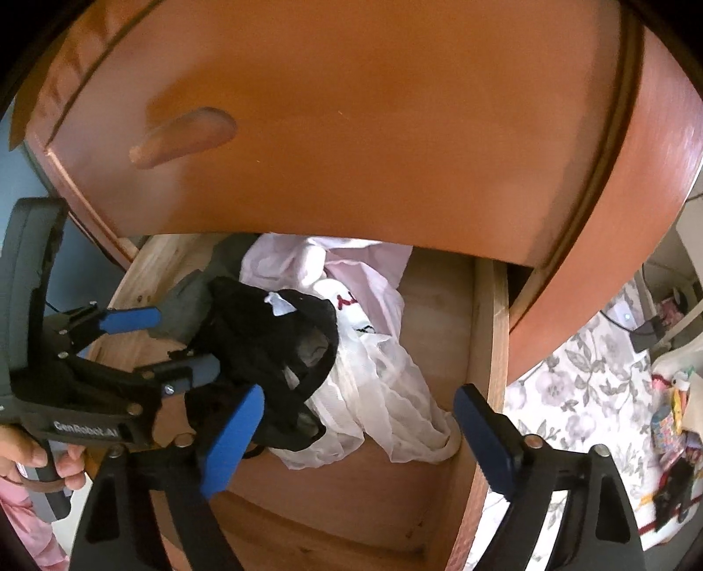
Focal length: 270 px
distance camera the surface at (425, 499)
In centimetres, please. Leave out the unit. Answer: 15.2
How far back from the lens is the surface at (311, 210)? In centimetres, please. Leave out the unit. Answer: 12.6
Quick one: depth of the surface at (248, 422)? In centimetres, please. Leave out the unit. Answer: 9.2
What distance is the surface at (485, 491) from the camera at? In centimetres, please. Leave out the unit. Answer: 10.0
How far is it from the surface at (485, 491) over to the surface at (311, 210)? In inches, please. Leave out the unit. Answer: 6.5
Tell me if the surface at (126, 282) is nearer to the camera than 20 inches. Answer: Yes.
